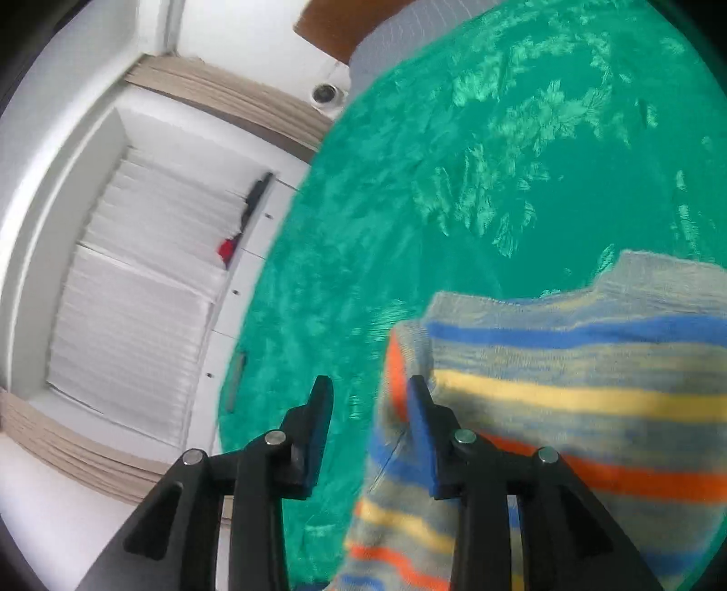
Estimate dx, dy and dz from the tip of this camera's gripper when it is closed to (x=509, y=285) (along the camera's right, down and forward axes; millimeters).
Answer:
(84, -53, 24)

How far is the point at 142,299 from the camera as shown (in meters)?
1.52

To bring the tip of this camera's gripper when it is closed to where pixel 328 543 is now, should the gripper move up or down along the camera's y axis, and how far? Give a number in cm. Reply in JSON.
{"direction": "down", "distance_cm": 13.2}

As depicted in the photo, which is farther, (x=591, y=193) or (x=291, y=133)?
(x=291, y=133)

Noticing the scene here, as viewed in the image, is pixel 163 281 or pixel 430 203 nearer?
pixel 430 203

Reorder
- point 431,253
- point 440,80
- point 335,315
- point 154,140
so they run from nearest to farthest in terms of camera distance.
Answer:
point 431,253, point 335,315, point 440,80, point 154,140

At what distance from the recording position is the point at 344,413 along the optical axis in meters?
0.21

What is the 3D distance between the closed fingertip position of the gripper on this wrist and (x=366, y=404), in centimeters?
7.4

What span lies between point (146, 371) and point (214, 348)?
60.5cm

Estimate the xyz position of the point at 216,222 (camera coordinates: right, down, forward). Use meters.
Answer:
(-1.126, -0.683, 1.814)

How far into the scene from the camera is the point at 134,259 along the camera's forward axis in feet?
4.86

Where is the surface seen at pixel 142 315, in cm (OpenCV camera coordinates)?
(-158.9, 1.3, 152.6)

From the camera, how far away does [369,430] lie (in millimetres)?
184

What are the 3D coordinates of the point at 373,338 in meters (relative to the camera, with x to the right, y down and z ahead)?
(0.005, 0.020, 0.224)

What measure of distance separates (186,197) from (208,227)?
308mm

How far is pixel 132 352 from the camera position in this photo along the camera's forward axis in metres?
1.47

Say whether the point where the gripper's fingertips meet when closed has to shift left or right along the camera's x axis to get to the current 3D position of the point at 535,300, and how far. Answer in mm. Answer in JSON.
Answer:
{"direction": "right", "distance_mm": 89}

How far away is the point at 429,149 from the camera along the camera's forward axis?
0.943ft

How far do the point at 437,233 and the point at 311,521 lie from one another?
257 mm

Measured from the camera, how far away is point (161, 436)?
157.3cm

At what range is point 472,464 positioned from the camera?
6.5 centimetres

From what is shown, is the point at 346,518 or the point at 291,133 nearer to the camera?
the point at 346,518

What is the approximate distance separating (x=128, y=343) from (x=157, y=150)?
4.760ft

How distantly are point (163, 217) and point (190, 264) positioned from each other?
44.5 centimetres

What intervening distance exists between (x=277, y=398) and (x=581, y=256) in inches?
12.02

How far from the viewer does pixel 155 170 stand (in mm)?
1463

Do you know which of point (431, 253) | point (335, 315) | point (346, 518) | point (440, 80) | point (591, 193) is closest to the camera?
point (591, 193)
